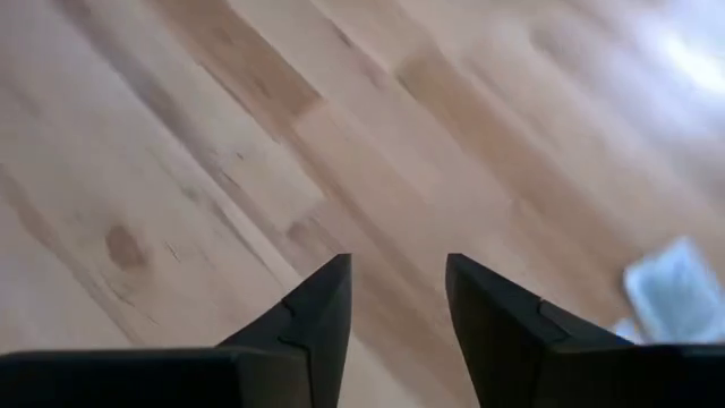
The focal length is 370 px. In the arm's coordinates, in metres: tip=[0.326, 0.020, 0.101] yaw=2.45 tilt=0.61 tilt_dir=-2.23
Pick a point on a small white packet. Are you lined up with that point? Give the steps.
Small white packet: at (671, 281)
Where the gripper would land if it went straight down: (391, 282)
Error right in the image: about 0.169 m
Error up in the image: about 0.000 m
Image right, in the arm's axes = (cos(yaw), sin(yaw)) = (cos(2.45), sin(2.45)) = (-0.770, 0.638)
Image up, in the arm's axes = (-sin(yaw), cos(yaw)) = (-0.638, -0.770)
Move = error right * image right + error up * image up = 0.169 * (-0.770, 0.638) + 0.000 * (-0.638, -0.770) = (-0.130, 0.108) m
New position = tip + move = (0.326, 0.020) + (-0.130, 0.108) = (0.196, 0.128) m
Distance to move = sqrt((-0.130)^2 + 0.108^2) = 0.169 m
Lined up (within 0.02 m)? 0.169 >= 0.02, so no
